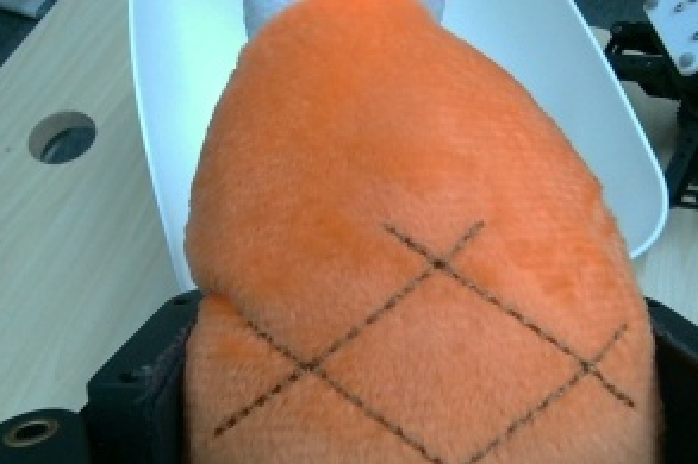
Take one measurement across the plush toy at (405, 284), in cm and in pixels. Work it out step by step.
Actual size ~ 6.4 cm
Edges: (199, 283), (637, 286)
Apparent size = sqrt((637 - 199)**2 + (286 - 283)**2) = 438 px
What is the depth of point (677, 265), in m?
0.341
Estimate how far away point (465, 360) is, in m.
0.064
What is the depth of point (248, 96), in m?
0.078
